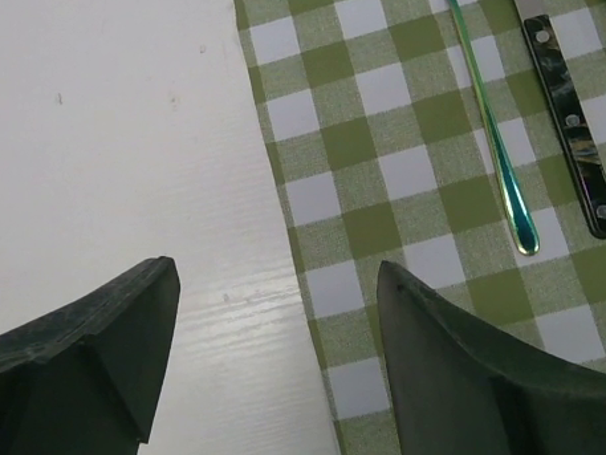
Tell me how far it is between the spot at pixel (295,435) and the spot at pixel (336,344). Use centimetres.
~4.7 centimetres
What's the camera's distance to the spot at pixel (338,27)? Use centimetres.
~28.7 centimetres
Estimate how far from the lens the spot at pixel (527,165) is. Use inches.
~10.2 inches
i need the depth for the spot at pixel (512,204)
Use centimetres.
~25.4 centimetres
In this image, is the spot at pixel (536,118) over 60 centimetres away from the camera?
nope
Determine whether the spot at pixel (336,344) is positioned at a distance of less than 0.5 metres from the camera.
yep
